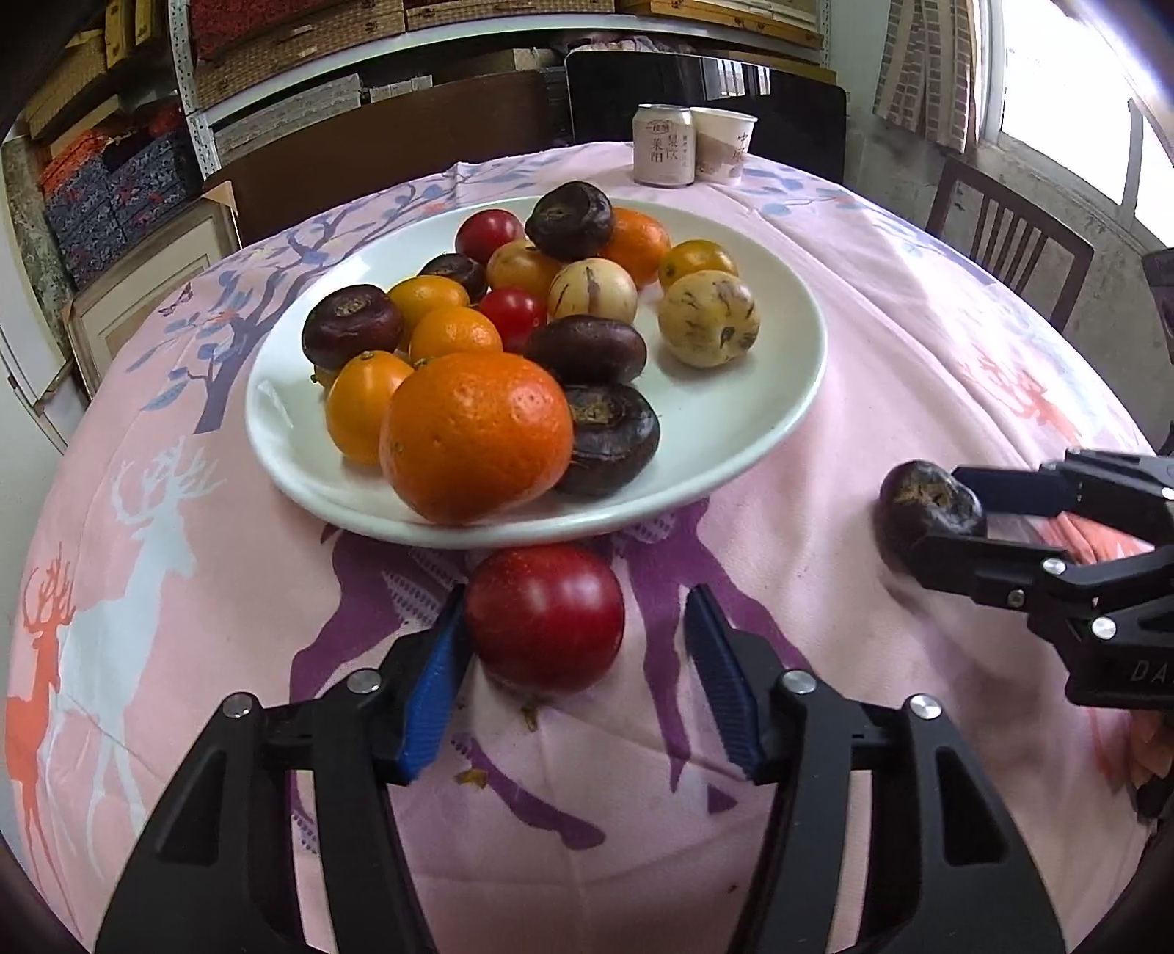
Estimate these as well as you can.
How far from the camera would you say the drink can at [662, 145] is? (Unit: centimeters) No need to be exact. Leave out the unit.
35
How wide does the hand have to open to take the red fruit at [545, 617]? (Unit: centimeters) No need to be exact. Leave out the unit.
4
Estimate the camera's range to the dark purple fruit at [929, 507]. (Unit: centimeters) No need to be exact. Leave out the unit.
11
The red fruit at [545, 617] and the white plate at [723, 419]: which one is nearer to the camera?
red fruit
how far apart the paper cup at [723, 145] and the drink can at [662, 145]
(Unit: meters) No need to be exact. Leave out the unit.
0.07
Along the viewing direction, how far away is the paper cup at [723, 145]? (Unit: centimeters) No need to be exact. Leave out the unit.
35
